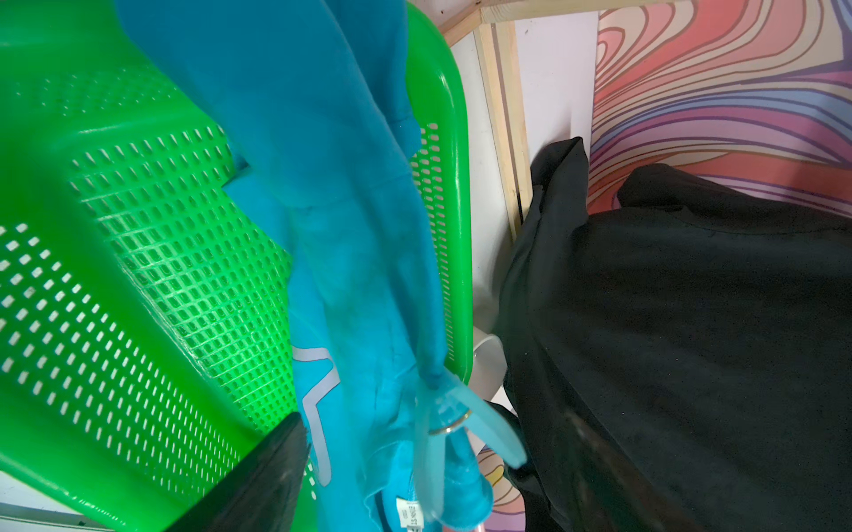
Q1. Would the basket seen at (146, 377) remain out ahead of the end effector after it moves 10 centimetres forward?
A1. No.

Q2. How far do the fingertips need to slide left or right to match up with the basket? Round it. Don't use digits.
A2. Left: nineteen centimetres.

